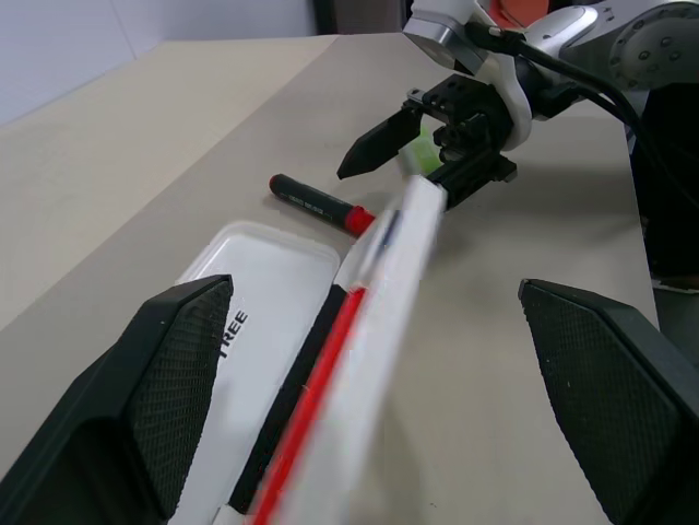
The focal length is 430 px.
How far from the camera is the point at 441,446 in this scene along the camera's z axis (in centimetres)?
18.5

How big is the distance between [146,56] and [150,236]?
597 millimetres

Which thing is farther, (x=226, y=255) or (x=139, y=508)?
(x=226, y=255)

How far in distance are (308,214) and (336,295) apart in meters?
0.14

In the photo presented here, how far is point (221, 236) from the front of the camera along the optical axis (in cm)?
33.4

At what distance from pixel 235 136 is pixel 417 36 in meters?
0.29

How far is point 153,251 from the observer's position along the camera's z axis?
334 mm

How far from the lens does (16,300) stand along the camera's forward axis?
309 millimetres

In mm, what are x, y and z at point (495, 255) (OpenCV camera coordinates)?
(95, -6, 281)

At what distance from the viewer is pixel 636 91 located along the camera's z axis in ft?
0.90

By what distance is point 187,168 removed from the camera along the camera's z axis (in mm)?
435

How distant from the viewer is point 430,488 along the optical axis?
0.17m

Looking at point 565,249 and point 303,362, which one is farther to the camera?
point 565,249

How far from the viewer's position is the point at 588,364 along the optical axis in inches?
2.98

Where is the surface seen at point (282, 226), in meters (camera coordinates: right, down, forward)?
(-0.052, -0.029, 0.335)

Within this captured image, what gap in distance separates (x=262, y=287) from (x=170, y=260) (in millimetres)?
86

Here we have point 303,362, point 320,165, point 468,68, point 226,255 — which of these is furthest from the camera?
point 320,165

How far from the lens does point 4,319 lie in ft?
0.96

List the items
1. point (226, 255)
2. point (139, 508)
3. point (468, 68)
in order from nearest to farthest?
1. point (139, 508)
2. point (468, 68)
3. point (226, 255)

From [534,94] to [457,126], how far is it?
0.183 feet

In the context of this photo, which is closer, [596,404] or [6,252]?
[596,404]

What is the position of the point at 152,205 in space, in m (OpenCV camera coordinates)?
(-0.180, -0.054, 0.391)

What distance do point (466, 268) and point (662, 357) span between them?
0.21 metres
